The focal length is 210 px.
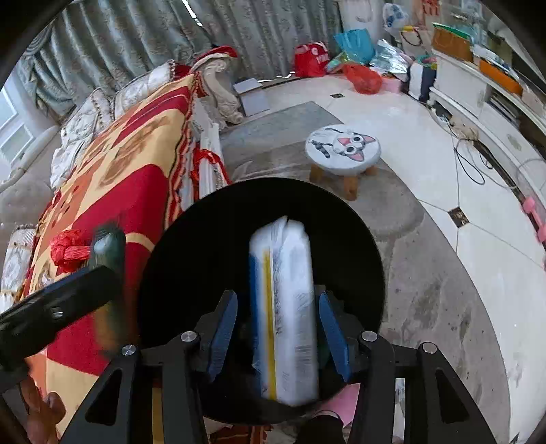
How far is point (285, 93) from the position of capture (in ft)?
4.398

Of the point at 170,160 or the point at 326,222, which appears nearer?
the point at 326,222

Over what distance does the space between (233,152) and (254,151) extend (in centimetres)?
12.6

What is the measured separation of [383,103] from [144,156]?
1.427 meters

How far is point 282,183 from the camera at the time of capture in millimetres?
184

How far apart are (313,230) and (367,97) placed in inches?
58.46

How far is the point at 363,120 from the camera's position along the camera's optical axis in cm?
96.5

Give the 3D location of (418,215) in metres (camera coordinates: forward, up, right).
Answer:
(0.630, 0.100, 0.519)

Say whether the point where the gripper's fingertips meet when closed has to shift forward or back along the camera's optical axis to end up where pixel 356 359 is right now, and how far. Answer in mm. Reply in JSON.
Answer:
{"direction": "back", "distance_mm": 62}

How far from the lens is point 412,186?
69.2 cm

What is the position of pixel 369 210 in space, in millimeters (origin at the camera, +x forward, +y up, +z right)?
(687, 116, 334)

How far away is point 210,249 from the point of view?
215 mm

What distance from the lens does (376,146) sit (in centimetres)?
59.8

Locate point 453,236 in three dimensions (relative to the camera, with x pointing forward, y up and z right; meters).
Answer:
(0.555, 0.025, 0.642)

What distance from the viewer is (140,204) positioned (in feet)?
0.696

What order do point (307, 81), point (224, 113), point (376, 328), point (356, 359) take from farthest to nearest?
point (307, 81)
point (224, 113)
point (376, 328)
point (356, 359)

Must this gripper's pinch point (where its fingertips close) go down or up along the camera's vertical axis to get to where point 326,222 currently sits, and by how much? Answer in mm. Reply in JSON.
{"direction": "up", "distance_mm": 54}

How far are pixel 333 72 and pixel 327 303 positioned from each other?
82.61 inches

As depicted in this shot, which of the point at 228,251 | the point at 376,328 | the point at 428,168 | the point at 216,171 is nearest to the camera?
the point at 376,328

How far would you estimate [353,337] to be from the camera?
0.252ft

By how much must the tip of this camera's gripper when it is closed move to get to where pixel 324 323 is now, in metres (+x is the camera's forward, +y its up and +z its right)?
(-0.027, -0.006, 0.025)

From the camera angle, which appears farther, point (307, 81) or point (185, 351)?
point (307, 81)

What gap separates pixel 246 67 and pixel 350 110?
3.927 feet

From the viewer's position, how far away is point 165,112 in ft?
1.258

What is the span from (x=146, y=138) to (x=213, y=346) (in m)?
0.415

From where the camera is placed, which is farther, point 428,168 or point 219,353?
point 428,168

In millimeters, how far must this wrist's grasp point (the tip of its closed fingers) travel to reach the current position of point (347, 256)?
69
